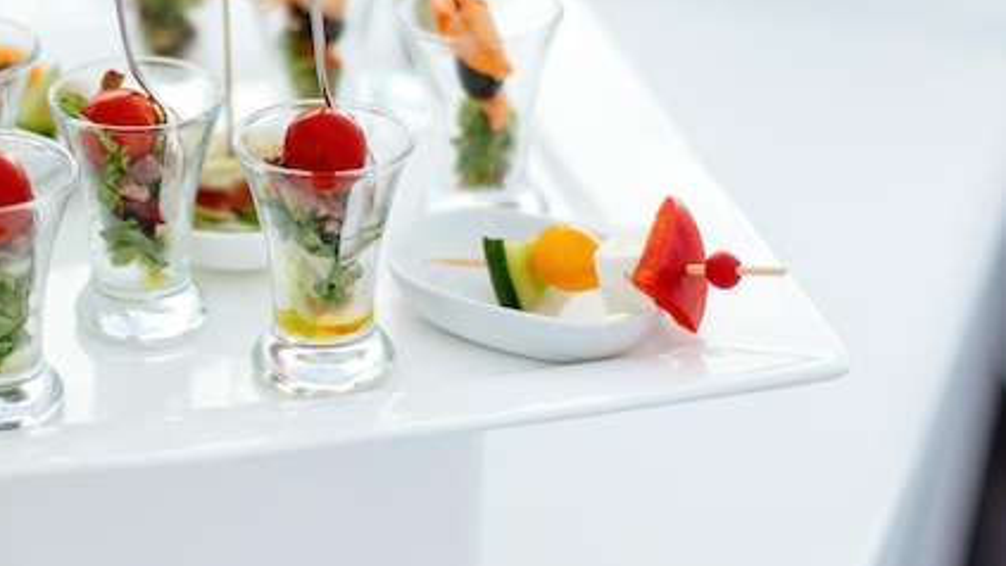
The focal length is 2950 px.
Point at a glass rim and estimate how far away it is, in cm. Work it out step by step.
Pixel: (319, 103)
Edge pixels: (229, 136), (415, 139)
Size in the image = sqrt((415 - 229)^2 + (139 - 136)^2) = 186 px
Actual size ≈ 5.5 cm
Depth = focal length * actual size / size in the image = 2950 * 5.5 / 186 = 87.2 cm
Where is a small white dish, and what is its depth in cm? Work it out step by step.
Pixel: (476, 291)
Edge pixels: (388, 239), (629, 348)
Size in the image = sqrt((629 - 388)^2 + (348 - 239)^2) = 265 px
Actual size ≈ 8.2 cm
Depth = focal length * actual size / size in the image = 2950 * 8.2 / 265 = 91.3 cm
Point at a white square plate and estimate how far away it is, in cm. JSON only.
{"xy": [198, 381], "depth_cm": 89.6}
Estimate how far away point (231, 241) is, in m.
0.954
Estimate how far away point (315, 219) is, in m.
0.864
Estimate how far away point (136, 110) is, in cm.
89.6
